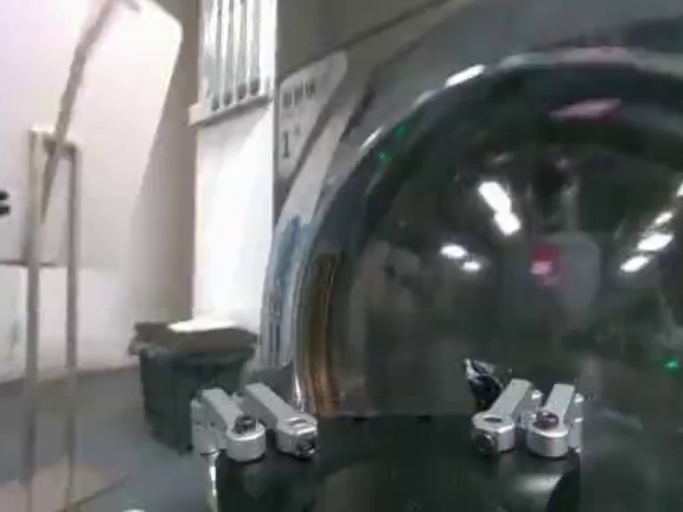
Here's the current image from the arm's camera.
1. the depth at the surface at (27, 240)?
Roughly 4.5ft.
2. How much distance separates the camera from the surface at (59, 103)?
Roughly 4.3ft.
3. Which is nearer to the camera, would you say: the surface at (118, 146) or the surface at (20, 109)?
The surface at (20, 109).
